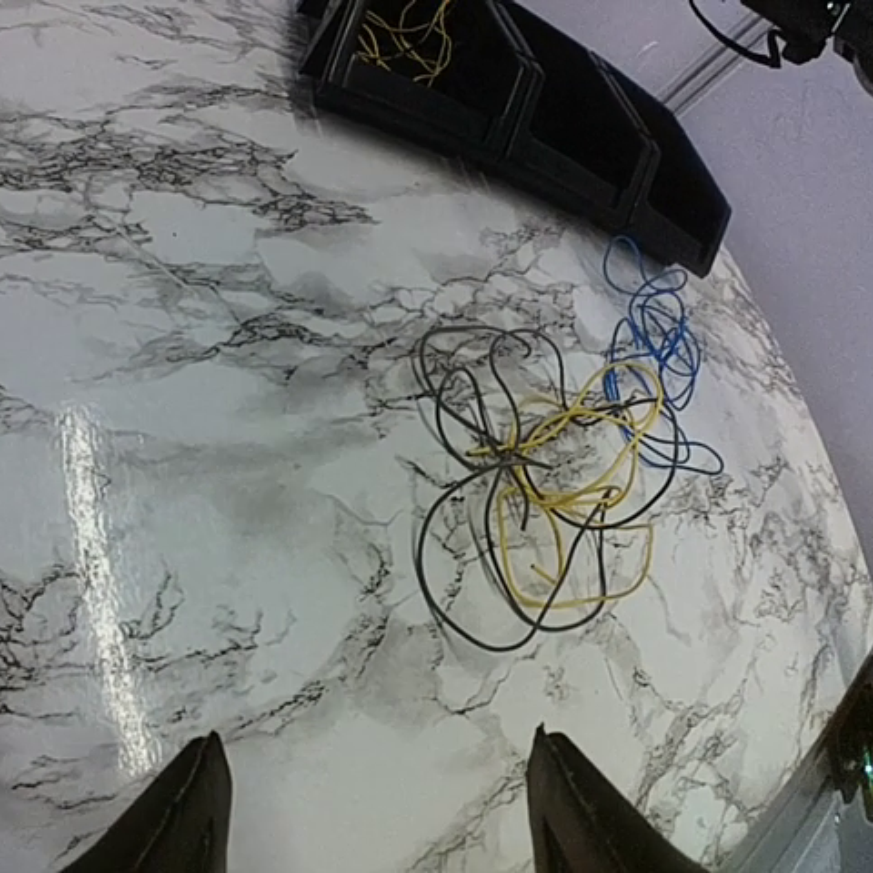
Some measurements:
Query: Which direction along the image's vertical axis must the gripper shift to point at the black three-compartment bin near (521, 100)? Tell me briefly.
Result: Should be up.
Query: What left-right and up-down translation of the end effector aligns it with the marble, leaving depth alone? Answer in millimetres. Tell me briefly.
Result: It needs 85 millimeters left and 6 millimeters up.
Query: how far ahead along the gripper direction is the marble
Answer in millimetres. Tell me briefly.
Result: About 104 millimeters.
